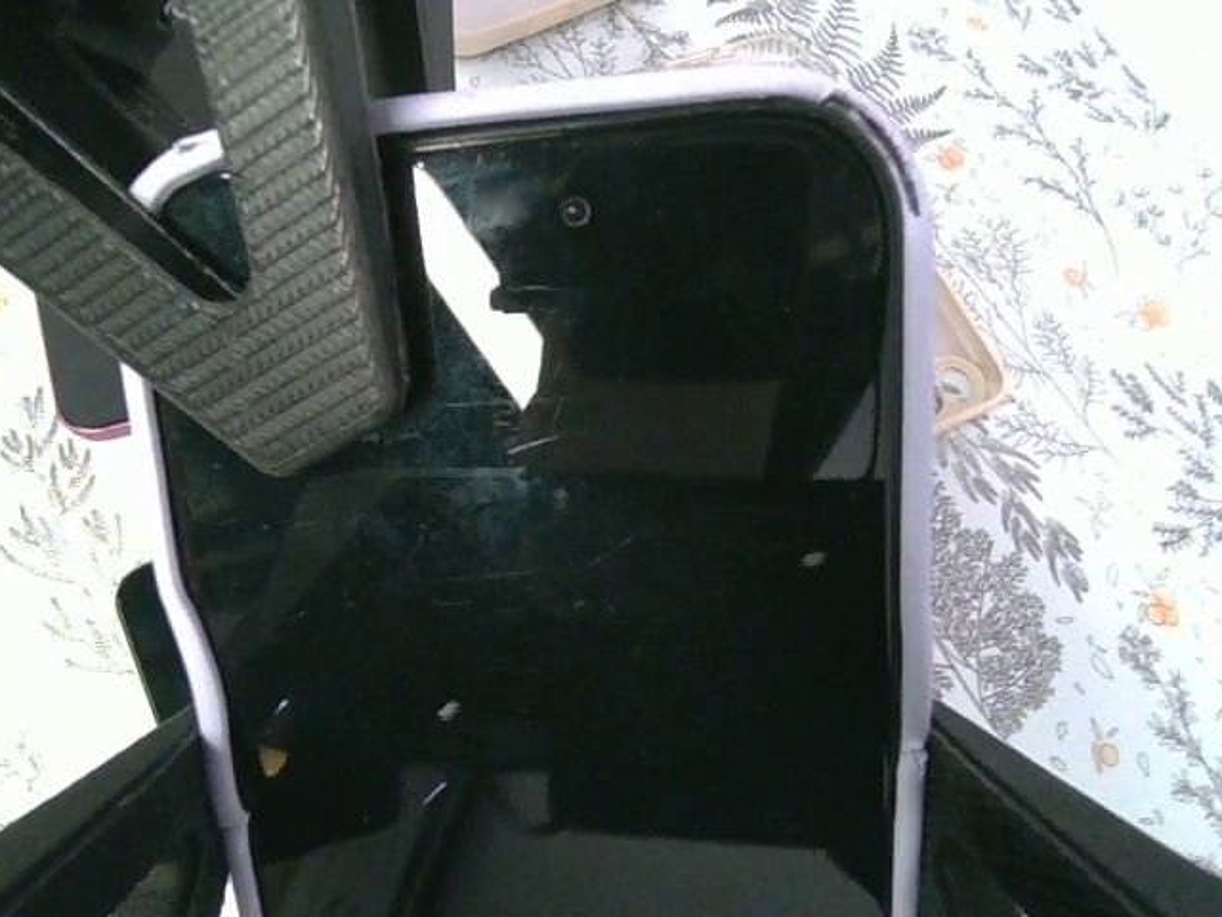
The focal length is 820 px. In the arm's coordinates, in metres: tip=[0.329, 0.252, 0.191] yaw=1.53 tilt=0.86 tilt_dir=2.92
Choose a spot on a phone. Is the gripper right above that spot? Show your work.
Phone: at (568, 606)
Spot straight below the gripper: (573, 757)
Gap right in the image ≈ -0.004 m
Gap up in the image ≈ 0.015 m
Image right, in the arm's axes = (cos(yaw), sin(yaw)) = (cos(1.53), sin(1.53)) = (0.041, 0.999)
Image up, in the arm's axes = (-sin(yaw), cos(yaw)) = (-0.999, 0.041)
Move = gap right × image right + gap up × image up = -0.004 × (0.041, 0.999) + 0.015 × (-0.999, 0.041) = (-0.015, -0.003) m
New position = tip + move = (0.329, 0.252) + (-0.015, -0.003) = (0.314, 0.249) m
Length of the move = √((-0.015)² + (-0.003)²) = 0.015 m
Lined up (within 0.02 m)? 0.015 < 0.02, so yes
